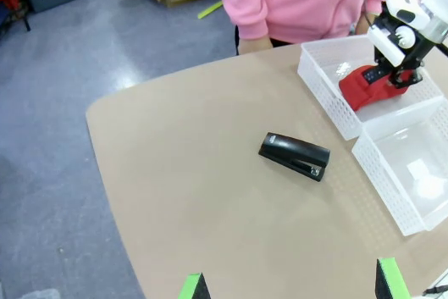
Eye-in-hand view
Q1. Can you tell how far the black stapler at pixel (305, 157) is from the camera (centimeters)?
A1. 49.6

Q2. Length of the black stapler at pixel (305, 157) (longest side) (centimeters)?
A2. 11.0

